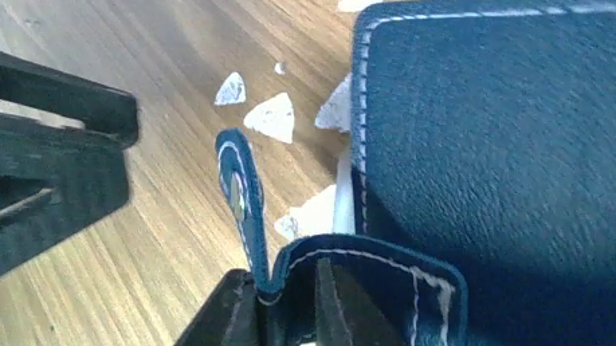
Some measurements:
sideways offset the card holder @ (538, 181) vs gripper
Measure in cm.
3.9 cm right
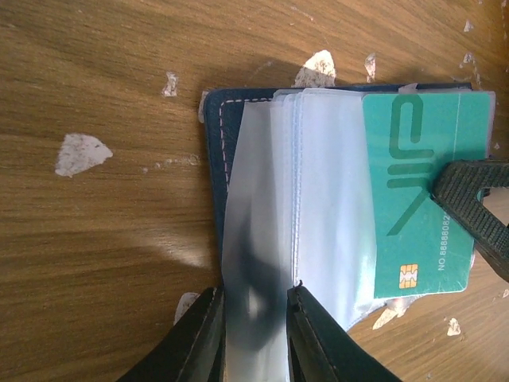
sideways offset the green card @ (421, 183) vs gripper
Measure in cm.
6.6 cm right
